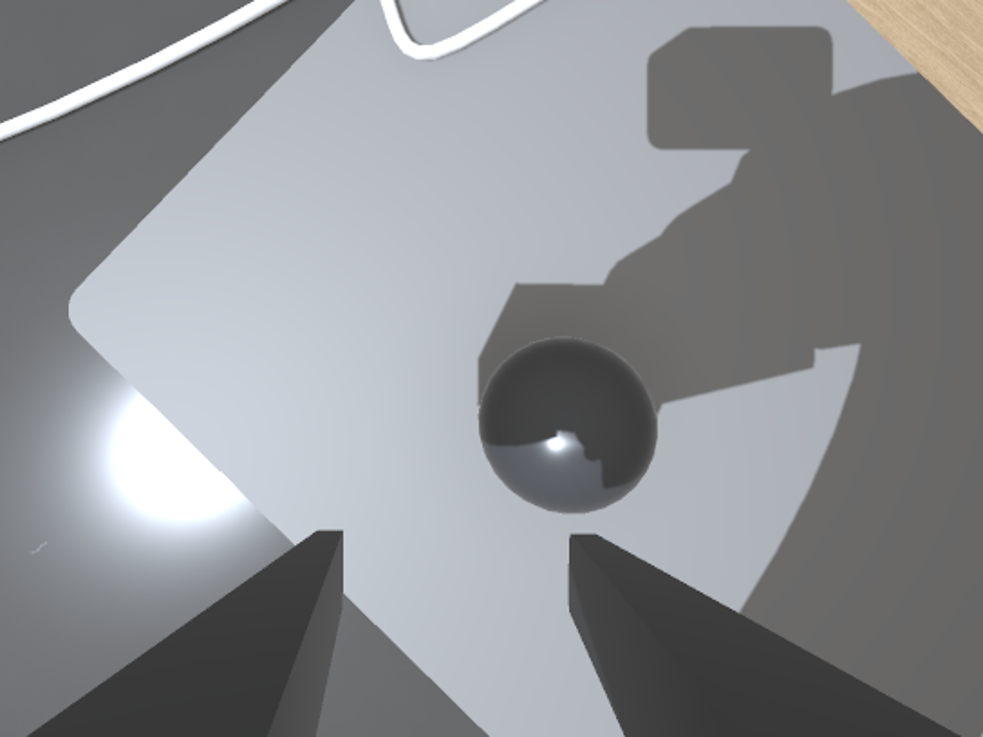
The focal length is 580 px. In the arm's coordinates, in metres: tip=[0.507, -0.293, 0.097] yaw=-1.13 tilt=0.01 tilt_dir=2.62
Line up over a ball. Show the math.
Ball: pixel (568, 425)
Spot straight below the gripper: (440, 450)
Offset right in the picture ≈ 0.033 m
Offset up in the picture ≈ 0.022 m
Picture right, in the arm's axes = (cos(yaw), sin(yaw)) = (cos(-1.13), sin(-1.13)) = (0.427, -0.904)
Picture up, in the arm's axes = (-sin(yaw), cos(yaw)) = (0.904, 0.427)
Move = offset right * picture right + offset up * picture up = 0.033 * (0.427, -0.904) + 0.022 * (0.904, 0.427) = (0.034, -0.020) m
New position = tip + move = (0.507, -0.293) + (0.034, -0.020) = (0.541, -0.313) m
Length of the move = sqrt(0.034^2 + (-0.020)^2) = 0.039 m
Lined up already (within 0.02 m)? 0.039 >= 0.02, so no
